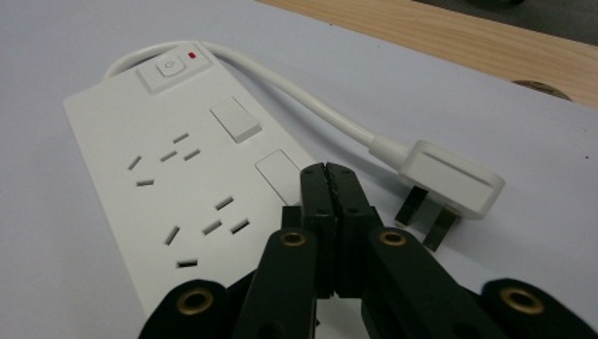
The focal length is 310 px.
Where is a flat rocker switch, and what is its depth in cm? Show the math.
Position in the image: (279, 173)
Edges: (273, 187), (297, 167)
Size in the image = sqrt((297 - 273)^2 + (187 - 167)^2) = 31 px
Real size: about 1.3 cm
Depth = focal length * real size / size in the image = 310 * 1.3 / 31 = 13.0 cm
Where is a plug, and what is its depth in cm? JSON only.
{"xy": [453, 185], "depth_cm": 11.3}
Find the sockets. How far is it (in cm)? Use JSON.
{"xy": [206, 228], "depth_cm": 11.9}
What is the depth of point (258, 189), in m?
0.126
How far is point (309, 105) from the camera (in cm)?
15.8
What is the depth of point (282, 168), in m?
0.131
